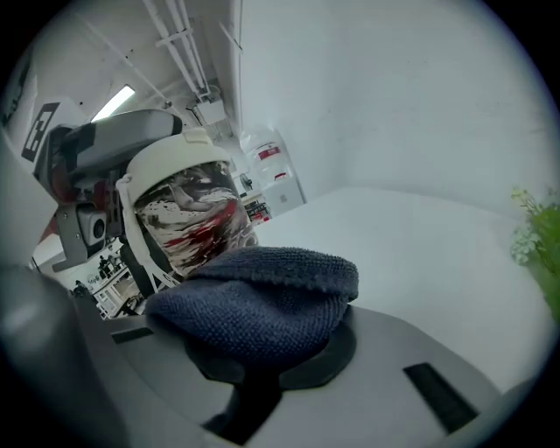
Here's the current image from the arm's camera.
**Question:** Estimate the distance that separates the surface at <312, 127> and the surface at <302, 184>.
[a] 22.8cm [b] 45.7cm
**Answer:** b

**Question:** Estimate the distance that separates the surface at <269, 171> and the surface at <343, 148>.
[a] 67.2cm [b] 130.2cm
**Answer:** a

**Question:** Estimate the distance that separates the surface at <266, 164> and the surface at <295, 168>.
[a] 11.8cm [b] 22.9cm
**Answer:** b

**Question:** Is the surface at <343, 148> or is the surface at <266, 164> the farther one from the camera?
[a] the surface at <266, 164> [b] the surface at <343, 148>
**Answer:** a

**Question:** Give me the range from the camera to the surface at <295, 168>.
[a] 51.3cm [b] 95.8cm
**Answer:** b

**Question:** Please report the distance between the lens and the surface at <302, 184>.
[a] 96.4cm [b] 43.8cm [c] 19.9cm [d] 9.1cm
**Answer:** a

